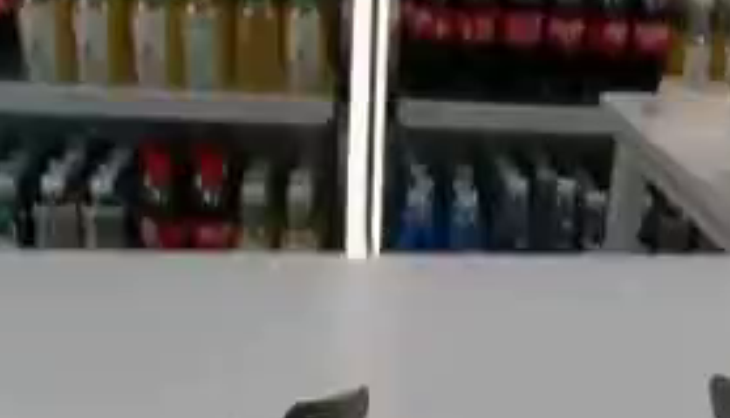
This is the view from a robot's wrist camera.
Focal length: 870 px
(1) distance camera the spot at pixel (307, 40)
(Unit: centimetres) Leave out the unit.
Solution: 132.3
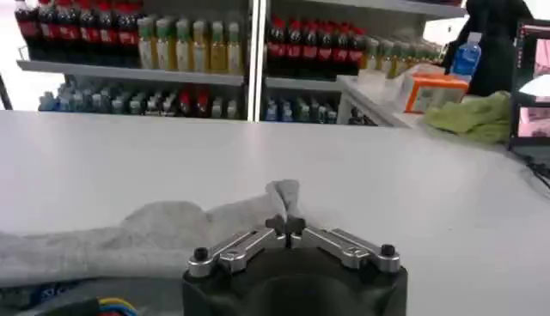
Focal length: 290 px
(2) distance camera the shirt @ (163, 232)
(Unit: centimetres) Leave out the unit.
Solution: 26.1
